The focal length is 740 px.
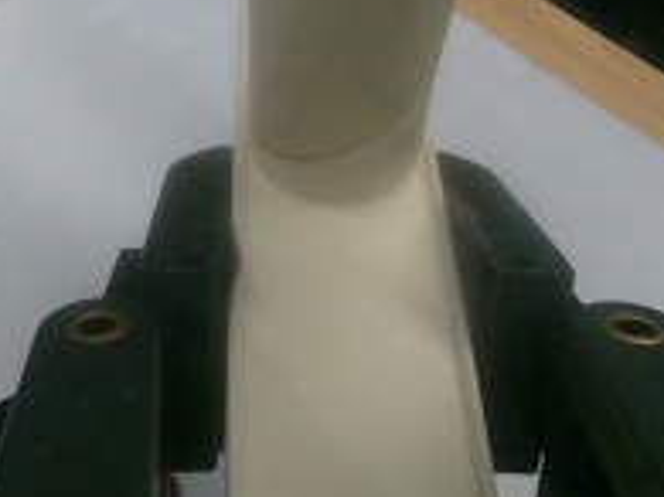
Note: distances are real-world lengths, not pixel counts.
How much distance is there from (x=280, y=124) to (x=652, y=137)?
310mm

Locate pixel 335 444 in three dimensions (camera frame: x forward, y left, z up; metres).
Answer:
(0.077, 0.000, -0.020)

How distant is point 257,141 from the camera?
0.331ft

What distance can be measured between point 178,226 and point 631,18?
1.791 m

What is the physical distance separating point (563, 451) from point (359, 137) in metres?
0.044

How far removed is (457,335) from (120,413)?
0.130 feet

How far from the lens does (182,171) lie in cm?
10.1

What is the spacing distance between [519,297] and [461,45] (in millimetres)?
282

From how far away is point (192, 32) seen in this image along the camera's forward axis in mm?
294

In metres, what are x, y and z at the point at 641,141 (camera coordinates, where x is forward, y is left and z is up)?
(0.333, -0.134, 0.048)

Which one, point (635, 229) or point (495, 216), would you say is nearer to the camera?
point (495, 216)

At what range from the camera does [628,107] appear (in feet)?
1.233

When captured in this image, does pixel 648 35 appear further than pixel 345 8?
Yes

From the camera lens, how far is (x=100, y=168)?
0.775 ft

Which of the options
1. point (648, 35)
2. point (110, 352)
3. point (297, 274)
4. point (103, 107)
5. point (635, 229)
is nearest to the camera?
point (110, 352)

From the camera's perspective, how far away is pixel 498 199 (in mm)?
96

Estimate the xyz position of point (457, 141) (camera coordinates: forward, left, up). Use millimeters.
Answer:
(296, -49, 43)

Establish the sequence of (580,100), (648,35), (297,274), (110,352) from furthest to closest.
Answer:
(648,35)
(580,100)
(297,274)
(110,352)

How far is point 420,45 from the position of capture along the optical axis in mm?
88

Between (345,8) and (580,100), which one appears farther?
(580,100)

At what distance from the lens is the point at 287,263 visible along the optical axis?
90mm

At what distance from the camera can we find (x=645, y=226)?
0.296 meters

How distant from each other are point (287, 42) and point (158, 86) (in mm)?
195
